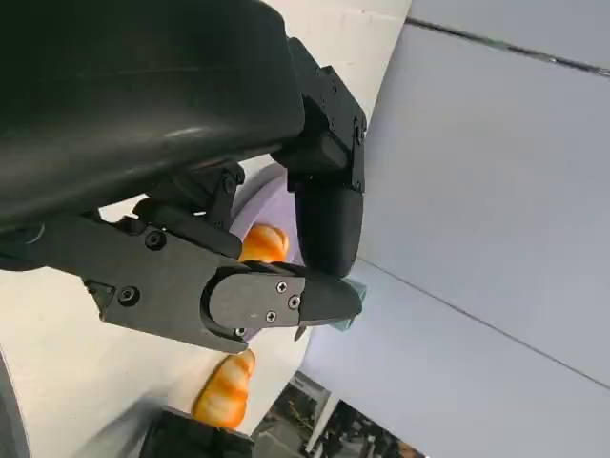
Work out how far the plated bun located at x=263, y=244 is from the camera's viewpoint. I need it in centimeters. 36.3
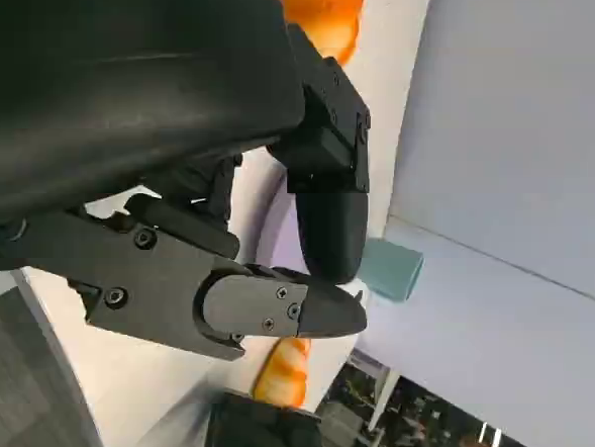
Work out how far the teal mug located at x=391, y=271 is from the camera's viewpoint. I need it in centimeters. 57.9
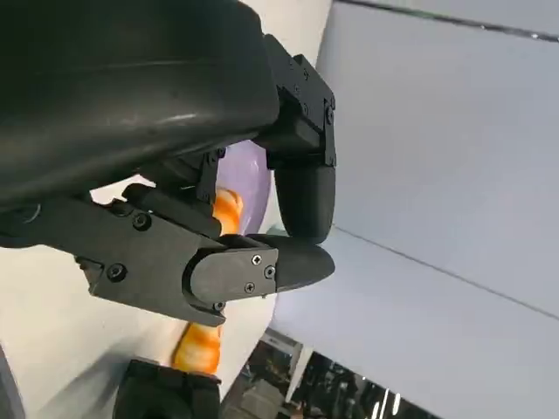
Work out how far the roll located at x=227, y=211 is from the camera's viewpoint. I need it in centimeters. 37.4
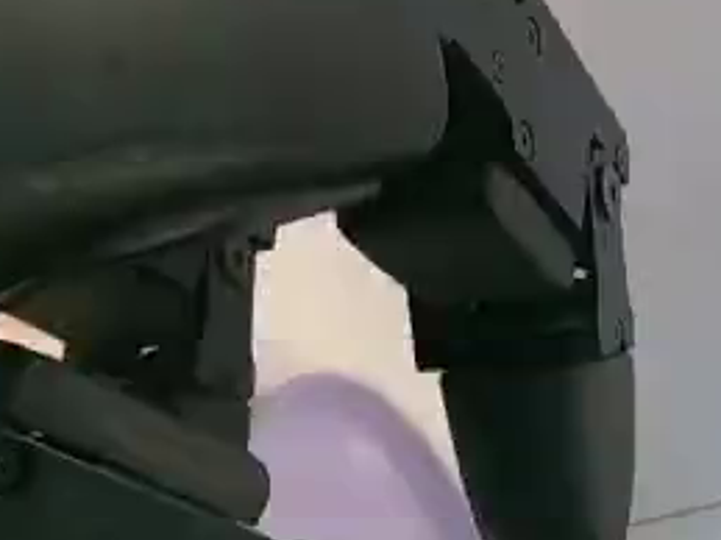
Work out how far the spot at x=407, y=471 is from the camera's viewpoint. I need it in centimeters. 45.6
